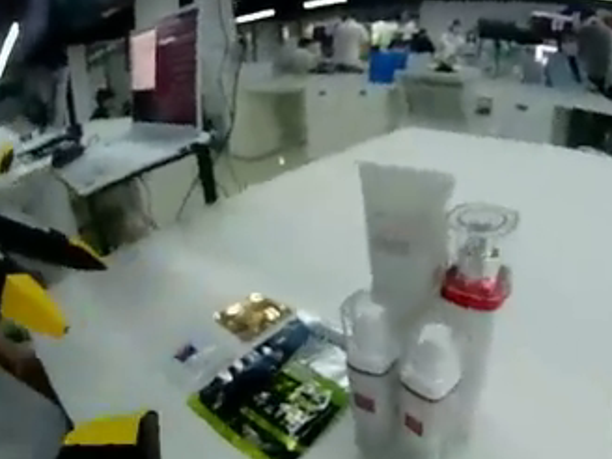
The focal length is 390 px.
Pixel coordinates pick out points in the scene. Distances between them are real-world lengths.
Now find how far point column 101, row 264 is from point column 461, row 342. 29.9 centimetres
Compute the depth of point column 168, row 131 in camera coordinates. 74.3 centimetres
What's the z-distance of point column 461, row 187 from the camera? 70.2 centimetres
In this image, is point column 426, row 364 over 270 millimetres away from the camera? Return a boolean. false
